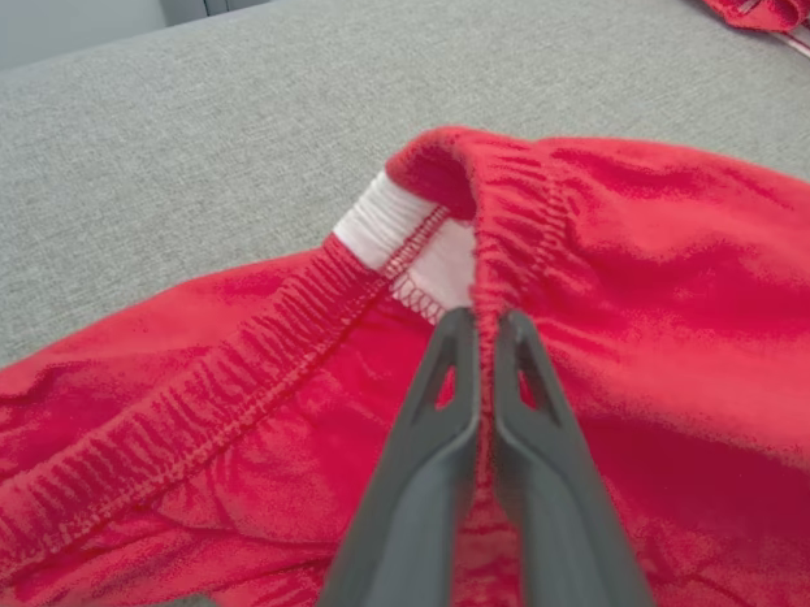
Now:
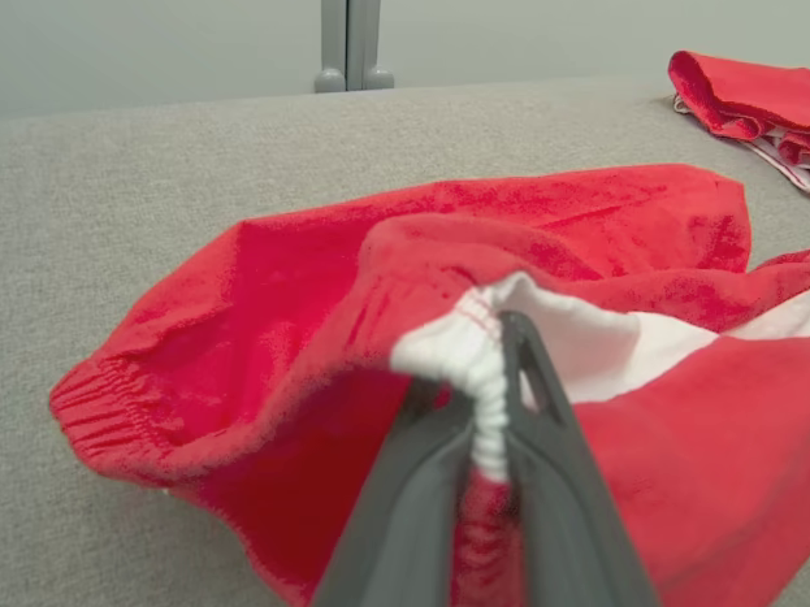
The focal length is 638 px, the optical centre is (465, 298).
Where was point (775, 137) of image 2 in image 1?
out of view
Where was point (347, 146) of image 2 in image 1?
[173, 156]
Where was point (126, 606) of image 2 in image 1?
out of view
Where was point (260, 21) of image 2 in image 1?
out of view
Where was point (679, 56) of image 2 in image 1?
out of view
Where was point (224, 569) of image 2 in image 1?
out of view
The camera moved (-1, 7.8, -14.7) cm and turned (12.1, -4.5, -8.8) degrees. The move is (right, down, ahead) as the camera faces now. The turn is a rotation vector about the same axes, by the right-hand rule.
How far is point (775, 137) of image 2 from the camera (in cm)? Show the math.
In image 1: out of view, so can't triangulate
Depth ~ 46.6 cm
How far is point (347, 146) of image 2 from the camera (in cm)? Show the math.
In image 1: (173, 156)
Lens distortion: small
Corrected for the turn = (173, 156) rotated by (-12.1, 4.5, 8.8) degrees = (253, 258)
Disparity in y = 258 - 146 = 112 px
Pixels from centre = 258 - 298 = -40 px
Depth = (focal length * move down - pixels from centre * move ahead) / disparity = (638 * 7.8 - (-40) * (-14.7)) / 112 = (4976.4 - 588) / 112 = 4388.4 / 112 = 39.2 cm
